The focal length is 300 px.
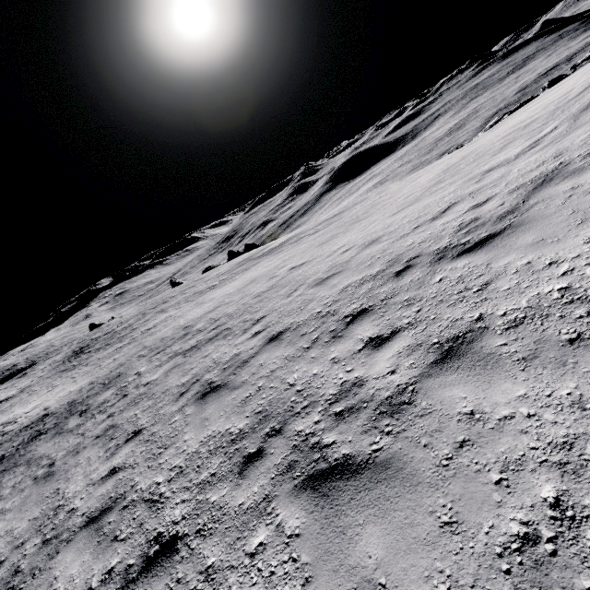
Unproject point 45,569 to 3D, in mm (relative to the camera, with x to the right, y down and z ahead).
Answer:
(-3721, 4093, 4402)

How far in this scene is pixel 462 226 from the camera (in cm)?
571

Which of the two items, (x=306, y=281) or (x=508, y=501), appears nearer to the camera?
(x=508, y=501)

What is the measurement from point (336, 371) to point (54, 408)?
18155 millimetres

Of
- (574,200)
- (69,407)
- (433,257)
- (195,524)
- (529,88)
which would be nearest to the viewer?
(195,524)

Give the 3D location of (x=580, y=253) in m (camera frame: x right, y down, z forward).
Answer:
(3.07, -0.45, 3.18)

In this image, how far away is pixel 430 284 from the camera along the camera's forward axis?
4660 millimetres

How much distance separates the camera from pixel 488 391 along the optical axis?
2547 millimetres

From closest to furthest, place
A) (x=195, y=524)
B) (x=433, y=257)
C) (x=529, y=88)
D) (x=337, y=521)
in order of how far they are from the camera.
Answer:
(x=337, y=521) → (x=195, y=524) → (x=433, y=257) → (x=529, y=88)

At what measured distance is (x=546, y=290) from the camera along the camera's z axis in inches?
120

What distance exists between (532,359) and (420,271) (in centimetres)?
287

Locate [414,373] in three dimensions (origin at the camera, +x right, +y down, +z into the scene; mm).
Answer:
(1323, 874, 3270)

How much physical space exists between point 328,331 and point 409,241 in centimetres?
309

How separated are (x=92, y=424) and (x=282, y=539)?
31.8 ft

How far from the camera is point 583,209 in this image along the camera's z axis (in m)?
3.76

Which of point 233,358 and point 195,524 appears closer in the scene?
point 195,524

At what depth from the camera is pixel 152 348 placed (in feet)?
49.3

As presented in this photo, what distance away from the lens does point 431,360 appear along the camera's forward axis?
3262 mm

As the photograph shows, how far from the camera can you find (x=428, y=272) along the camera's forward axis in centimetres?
504

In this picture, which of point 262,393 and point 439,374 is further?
point 262,393

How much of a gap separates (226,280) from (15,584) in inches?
719

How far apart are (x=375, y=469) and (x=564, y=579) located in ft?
4.27

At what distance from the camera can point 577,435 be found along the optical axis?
6.30ft
